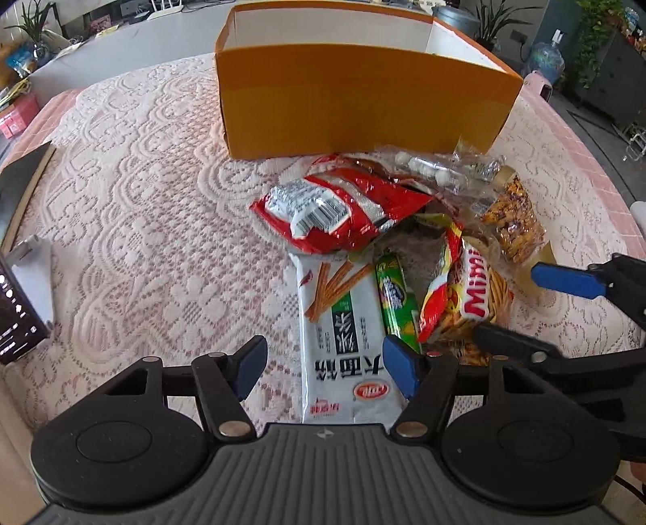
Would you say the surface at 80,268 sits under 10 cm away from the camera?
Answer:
No
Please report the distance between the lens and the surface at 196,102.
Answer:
Approx. 32.1 cm
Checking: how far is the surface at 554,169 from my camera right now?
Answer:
Approx. 32.9 cm
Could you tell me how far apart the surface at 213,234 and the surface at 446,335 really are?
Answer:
Approx. 18.5 cm
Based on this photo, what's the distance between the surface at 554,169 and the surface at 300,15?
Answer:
Approx. 41.8 cm
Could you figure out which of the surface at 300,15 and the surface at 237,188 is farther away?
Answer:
The surface at 300,15
